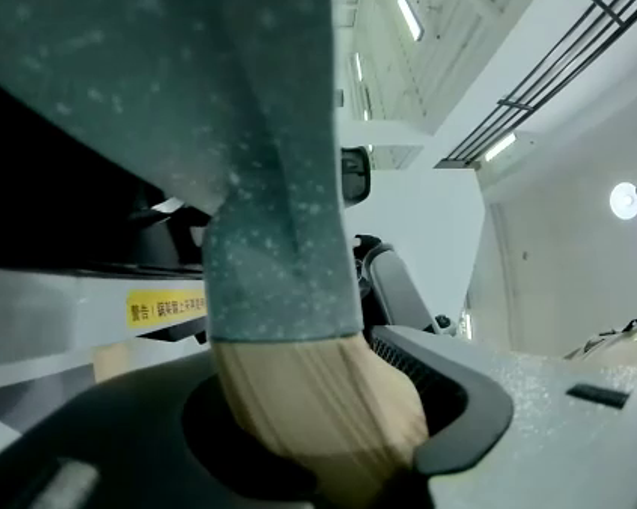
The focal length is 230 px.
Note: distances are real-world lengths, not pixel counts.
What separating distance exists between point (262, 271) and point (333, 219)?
0.086 feet

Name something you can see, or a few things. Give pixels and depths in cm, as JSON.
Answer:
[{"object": "handle", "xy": [306, 402], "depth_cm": 6.0}]

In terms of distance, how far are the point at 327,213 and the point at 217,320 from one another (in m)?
0.046

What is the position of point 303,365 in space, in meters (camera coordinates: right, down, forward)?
(-0.005, 0.031, 0.063)

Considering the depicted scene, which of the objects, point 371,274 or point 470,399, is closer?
point 470,399

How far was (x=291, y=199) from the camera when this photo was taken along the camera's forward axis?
66 millimetres

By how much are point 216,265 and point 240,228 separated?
0.014 metres

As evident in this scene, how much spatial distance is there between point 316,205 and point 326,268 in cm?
1.9

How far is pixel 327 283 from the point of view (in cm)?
6.7

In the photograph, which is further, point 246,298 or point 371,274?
point 371,274

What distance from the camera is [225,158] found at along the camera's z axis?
0.066 metres

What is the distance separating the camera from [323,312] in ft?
0.218

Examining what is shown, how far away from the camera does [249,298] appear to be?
0.220 ft

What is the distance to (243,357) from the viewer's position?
6.3cm

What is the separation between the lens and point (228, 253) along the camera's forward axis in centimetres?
6.9

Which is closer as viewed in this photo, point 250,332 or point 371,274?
point 250,332

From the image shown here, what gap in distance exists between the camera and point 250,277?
2.66 inches

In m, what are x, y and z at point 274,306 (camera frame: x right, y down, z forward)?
(-0.013, 0.015, 0.067)
